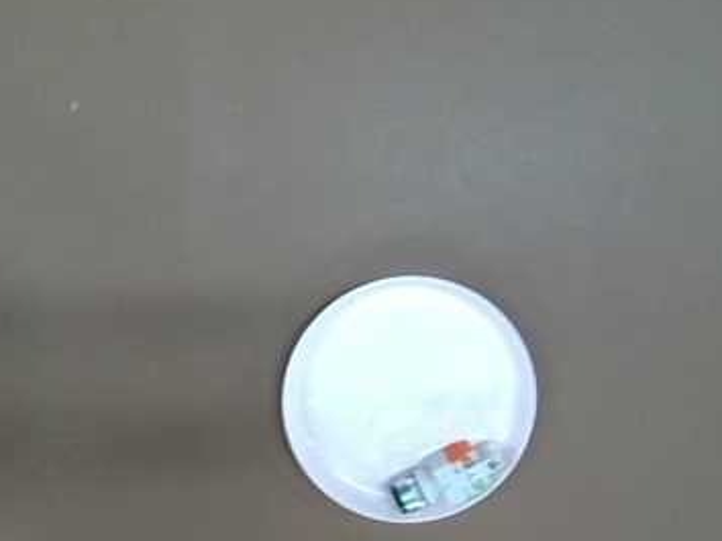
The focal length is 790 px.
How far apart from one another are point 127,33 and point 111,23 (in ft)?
0.044

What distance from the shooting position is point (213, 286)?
1.899 feet

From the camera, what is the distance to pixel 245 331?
58.2cm

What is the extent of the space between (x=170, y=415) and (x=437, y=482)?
0.205 metres

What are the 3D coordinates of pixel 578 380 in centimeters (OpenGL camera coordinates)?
(16.1, -8.3, -59.8)

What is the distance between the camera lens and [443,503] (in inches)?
22.48

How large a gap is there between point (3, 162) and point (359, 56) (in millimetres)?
269

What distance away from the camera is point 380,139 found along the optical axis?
1.899 feet

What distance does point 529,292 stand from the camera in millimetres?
592

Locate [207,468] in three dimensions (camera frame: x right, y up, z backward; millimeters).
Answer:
(-118, -152, -586)

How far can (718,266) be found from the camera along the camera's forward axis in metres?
0.598

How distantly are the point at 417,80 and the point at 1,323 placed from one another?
1.159ft

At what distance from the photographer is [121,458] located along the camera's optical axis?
582 mm

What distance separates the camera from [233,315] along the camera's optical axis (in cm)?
58.1

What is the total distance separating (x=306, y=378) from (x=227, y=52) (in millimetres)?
241

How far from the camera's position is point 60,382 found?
0.576m

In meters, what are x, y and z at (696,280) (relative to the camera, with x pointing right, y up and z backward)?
(0.244, -0.009, -0.598)

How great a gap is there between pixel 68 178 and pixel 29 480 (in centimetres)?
23.3
